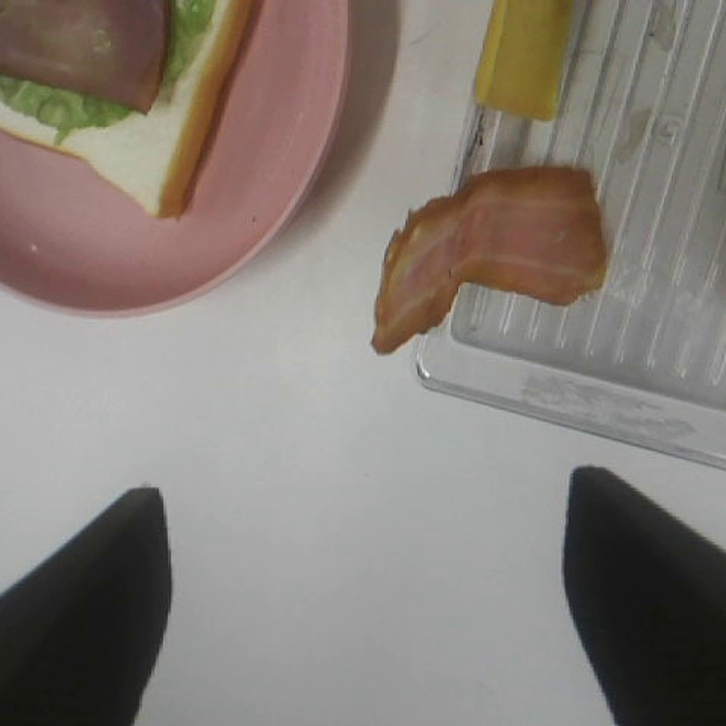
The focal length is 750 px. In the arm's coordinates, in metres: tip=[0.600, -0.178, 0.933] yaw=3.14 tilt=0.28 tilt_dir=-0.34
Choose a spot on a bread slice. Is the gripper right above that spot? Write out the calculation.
Bread slice: pixel (148, 155)
Going straight down, the gripper lands at: (469, 292)
Offset right in the picture ~ -0.125 m
Offset up in the picture ~ 0.051 m
Picture right, in the arm's axes = (cos(yaw), sin(yaw)) = (cos(3.14), sin(3.14)) = (-1.000, 0.002)
Picture up, in the arm's axes = (-sin(yaw), cos(yaw)) = (-0.002, -1.000)
Move = offset right * picture right + offset up * picture up = -0.125 * (-1.000, 0.002) + 0.051 * (-0.002, -1.000) = (0.125, -0.051) m
New position = tip + move = (0.600, -0.178) + (0.125, -0.051) = (0.725, -0.229) m
Length of the move = sqrt(0.125**2 + (-0.051)**2) = 0.135 m
Lined up (within 0.02 m)? 0.135 >= 0.02, so no
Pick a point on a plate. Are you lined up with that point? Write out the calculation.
Plate: pixel (24, 210)
Going straight down, the gripper lands at: (469, 292)
Offset right in the picture ~ -0.194 m
Offset up in the picture ~ 0.025 m
Picture right, in the arm's axes = (cos(yaw), sin(yaw)) = (cos(3.14), sin(3.14)) = (-1.000, 0.002)
Picture up, in the arm's axes = (-sin(yaw), cos(yaw)) = (-0.002, -1.000)
Move = offset right * picture right + offset up * picture up = -0.194 * (-1.000, 0.002) + 0.025 * (-0.002, -1.000) = (0.194, -0.025) m
New position = tip + move = (0.600, -0.178) + (0.194, -0.025) = (0.794, -0.203) m
Length of the move = sqrt(0.194**2 + (-0.025)**2) = 0.196 m
Lined up (within 0.02 m)? 0.196 >= 0.02, so no
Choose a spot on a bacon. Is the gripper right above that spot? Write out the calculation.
Bacon: pixel (102, 49)
Going straight down, the gripper lands at: (469, 292)
Offset right in the picture ~ -0.136 m
Offset up in the picture ~ 0.088 m
Picture right, in the arm's axes = (cos(yaw), sin(yaw)) = (cos(3.14), sin(3.14)) = (-1.000, 0.002)
Picture up, in the arm's axes = (-sin(yaw), cos(yaw)) = (-0.002, -1.000)
Move = offset right * picture right + offset up * picture up = -0.136 * (-1.000, 0.002) + 0.088 * (-0.002, -1.000) = (0.136, -0.088) m
New position = tip + move = (0.600, -0.178) + (0.136, -0.088) = (0.736, -0.266) m
Length of the move = sqrt(0.136**2 + (-0.088)**2) = 0.162 m
Lined up (within 0.02 m)? 0.162 >= 0.02, so no
